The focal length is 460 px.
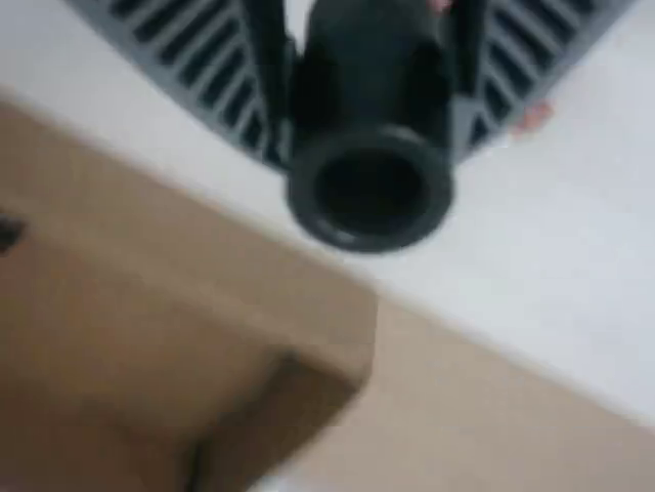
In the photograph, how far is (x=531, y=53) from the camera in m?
0.07

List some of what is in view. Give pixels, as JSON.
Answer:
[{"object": "rigid sleeve", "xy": [372, 191]}, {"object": "box", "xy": [154, 337]}]

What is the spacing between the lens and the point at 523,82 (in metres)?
0.07

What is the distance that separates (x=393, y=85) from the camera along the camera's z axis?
81mm

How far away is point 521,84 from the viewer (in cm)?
7.6

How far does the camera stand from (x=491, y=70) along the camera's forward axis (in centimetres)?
7.6

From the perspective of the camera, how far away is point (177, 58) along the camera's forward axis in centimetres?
7.3

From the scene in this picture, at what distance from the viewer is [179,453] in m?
0.30

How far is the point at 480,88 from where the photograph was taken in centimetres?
7.9
